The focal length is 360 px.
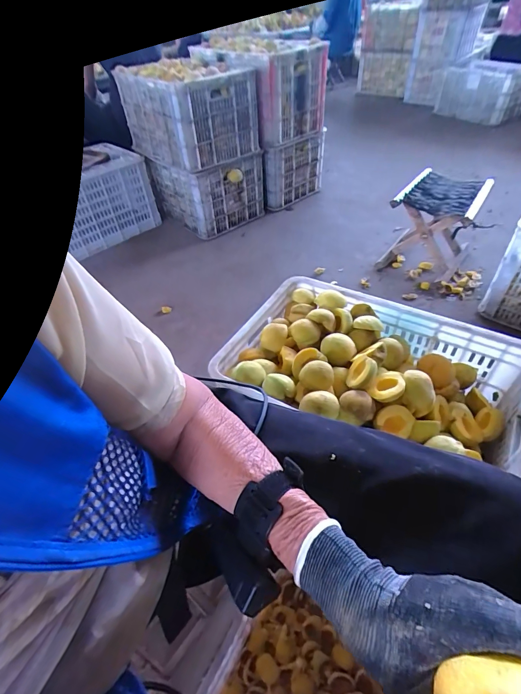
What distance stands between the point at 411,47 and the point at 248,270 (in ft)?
5.723

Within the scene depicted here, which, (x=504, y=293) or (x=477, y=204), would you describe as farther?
(x=477, y=204)

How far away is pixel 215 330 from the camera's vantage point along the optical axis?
120.9 cm

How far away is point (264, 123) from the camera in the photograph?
1297 mm

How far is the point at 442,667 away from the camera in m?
0.185

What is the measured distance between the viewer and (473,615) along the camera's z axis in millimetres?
179

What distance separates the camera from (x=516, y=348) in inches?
26.72

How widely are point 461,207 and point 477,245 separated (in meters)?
0.288

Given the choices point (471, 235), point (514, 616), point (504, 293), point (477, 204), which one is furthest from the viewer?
point (471, 235)

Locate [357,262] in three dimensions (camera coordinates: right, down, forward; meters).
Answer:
(0.358, -0.313, 1.328)

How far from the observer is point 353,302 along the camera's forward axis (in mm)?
796

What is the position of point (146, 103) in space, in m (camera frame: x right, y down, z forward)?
(-0.397, -0.846, 1.246)

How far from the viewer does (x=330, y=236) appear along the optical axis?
150.5 centimetres

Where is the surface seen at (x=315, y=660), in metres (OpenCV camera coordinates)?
(0.077, 0.439, 0.503)

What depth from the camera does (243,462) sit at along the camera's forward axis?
0.293 metres

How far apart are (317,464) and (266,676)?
36.5cm

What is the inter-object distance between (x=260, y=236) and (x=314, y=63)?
601 mm

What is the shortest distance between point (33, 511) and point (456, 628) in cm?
22.4

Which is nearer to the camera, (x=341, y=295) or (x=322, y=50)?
(x=341, y=295)

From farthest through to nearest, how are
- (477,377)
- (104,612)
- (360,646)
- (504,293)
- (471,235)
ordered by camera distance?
(471,235) > (504,293) > (477,377) > (104,612) > (360,646)

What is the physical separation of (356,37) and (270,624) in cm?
286.8

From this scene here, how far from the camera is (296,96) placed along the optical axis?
1.255m

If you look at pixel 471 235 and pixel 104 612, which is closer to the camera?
pixel 104 612
